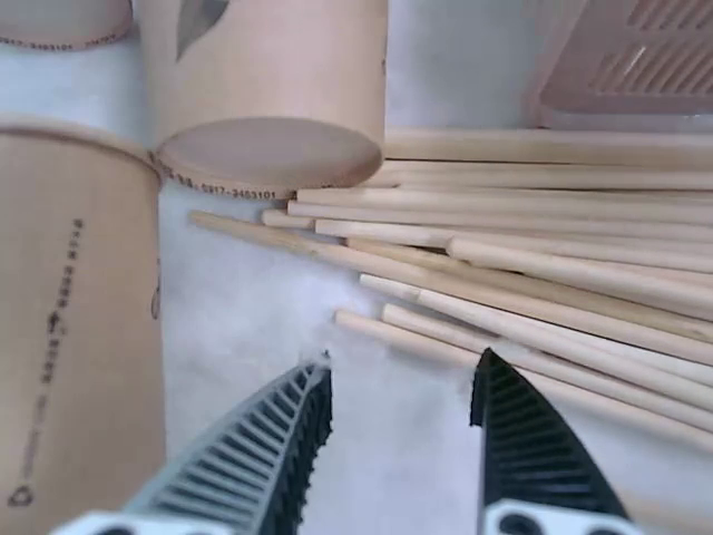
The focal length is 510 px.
Input: Compute the depth of the surface at 445,222 in camera coordinates. (in cm) Return JSON.
Output: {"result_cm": 15.5}
Input: Compute the depth of the surface at 635,276 in camera coordinates. (in cm) Return JSON.
Output: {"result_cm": 14.4}
Input: Compute the depth of the surface at 453,383 in camera coordinates. (in cm) Return JSON.
Output: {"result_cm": 15.7}
Input: Compute the depth of the surface at 391,511 in camera coordinates. (in cm) Return JSON.
Output: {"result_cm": 15.4}
Input: Compute the depth of the surface at 505,294 in camera coordinates. (in cm) Return JSON.
Output: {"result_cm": 15.2}
Input: Compute the depth of the surface at 371,204 in camera coordinates. (in cm) Return JSON.
Output: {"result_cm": 15.7}
